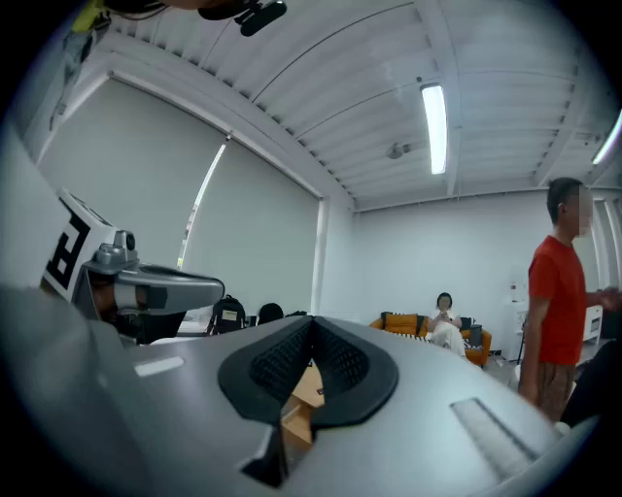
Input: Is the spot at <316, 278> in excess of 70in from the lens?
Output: Yes
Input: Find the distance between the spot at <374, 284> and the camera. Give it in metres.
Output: 2.693
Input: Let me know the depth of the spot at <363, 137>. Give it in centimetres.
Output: 161.2
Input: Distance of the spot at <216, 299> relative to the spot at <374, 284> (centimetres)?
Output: 297.0
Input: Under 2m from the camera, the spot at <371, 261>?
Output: No
